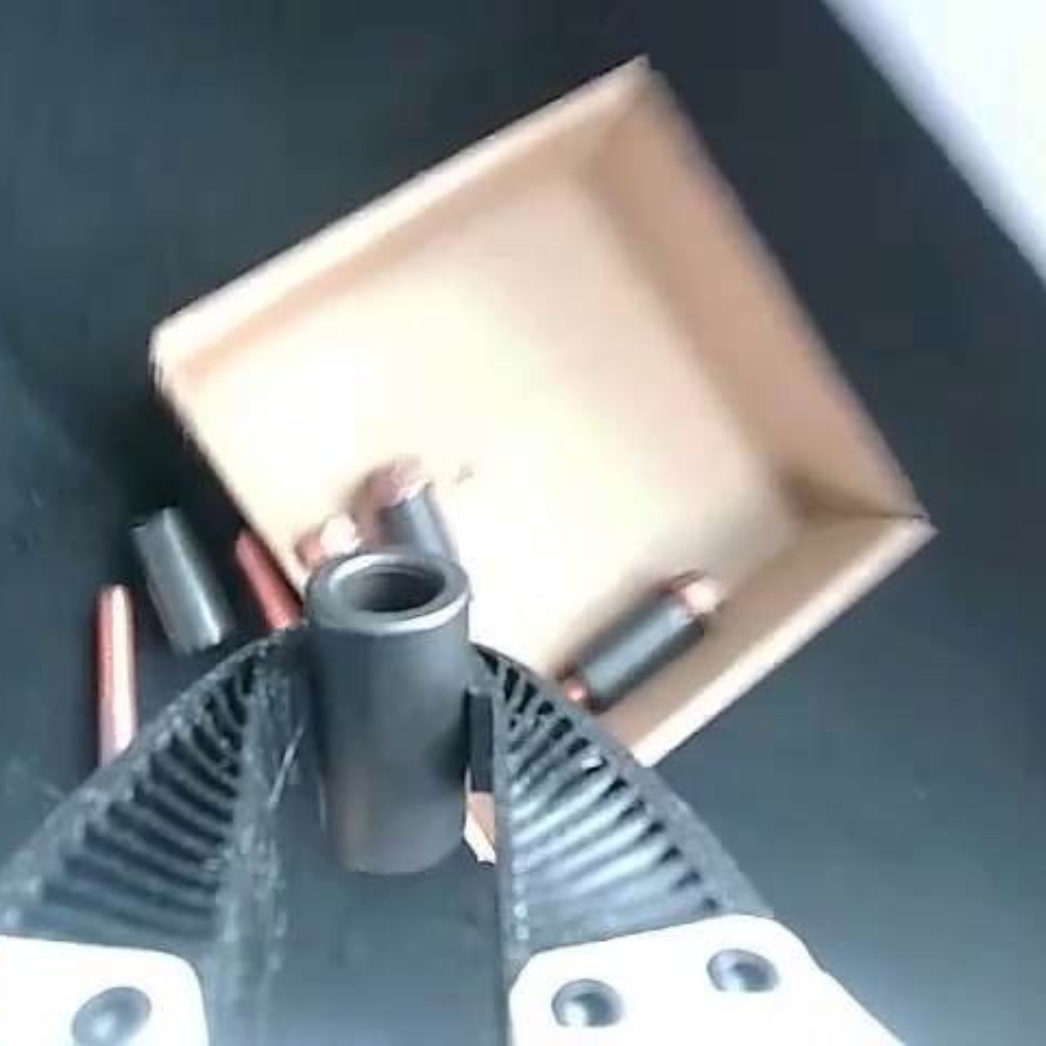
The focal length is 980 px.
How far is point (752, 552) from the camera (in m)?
0.32
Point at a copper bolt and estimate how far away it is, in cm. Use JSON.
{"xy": [116, 709], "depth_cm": 26.4}
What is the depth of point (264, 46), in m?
0.29
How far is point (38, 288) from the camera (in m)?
0.27
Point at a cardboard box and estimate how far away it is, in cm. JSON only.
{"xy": [558, 317], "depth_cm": 30.8}
